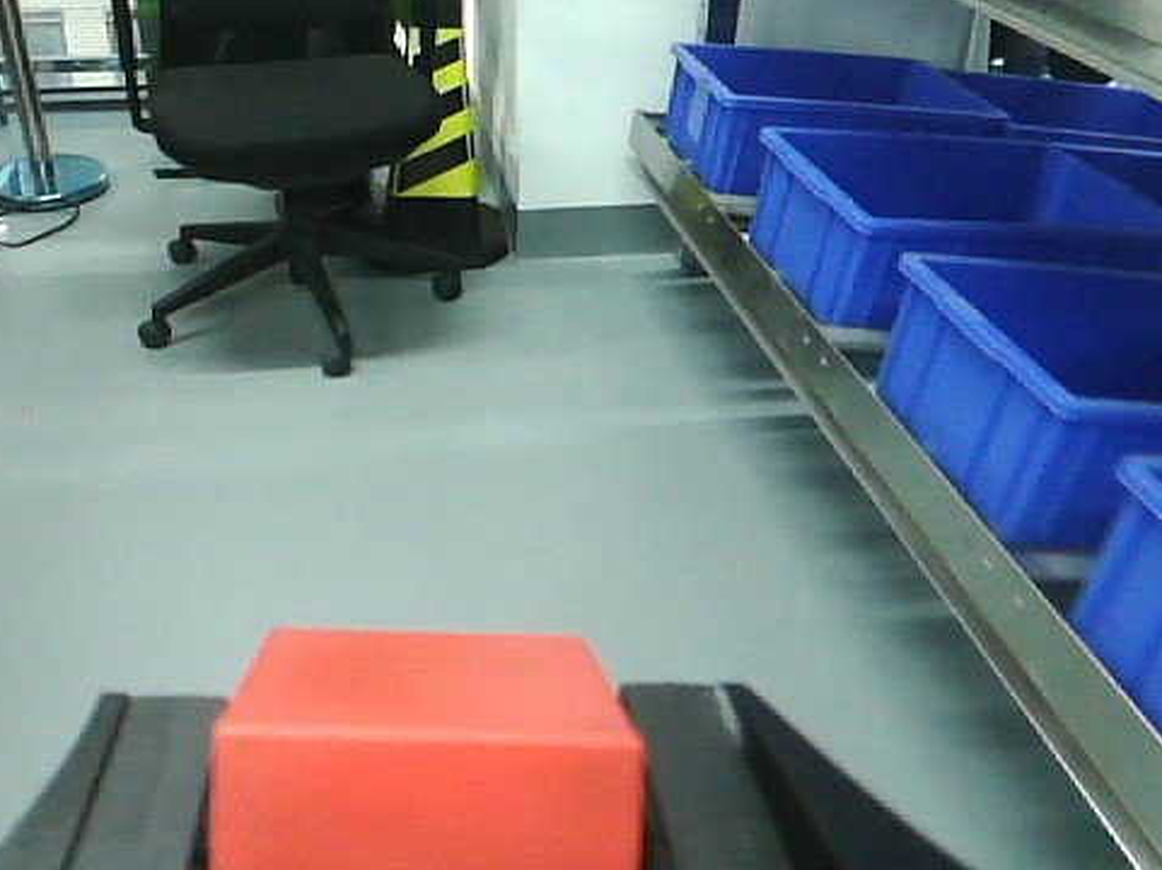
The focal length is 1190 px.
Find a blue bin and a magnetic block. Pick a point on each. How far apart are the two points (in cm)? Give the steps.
Blue bin: pixel (1027, 373), depth ≈ 112.4 cm
Magnetic block: pixel (426, 798), depth ≈ 8.9 cm
Gap in the image plane ≈ 58.3 cm
Depth gap = 112.4 - 8.9 = 103.5 cm
Distance = √(gap in the image plane² + depth gap²) = √(58.3² + 103.5²) = 118.8 cm
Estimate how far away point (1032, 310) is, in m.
1.370
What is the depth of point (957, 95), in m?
2.048
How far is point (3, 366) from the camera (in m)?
2.236
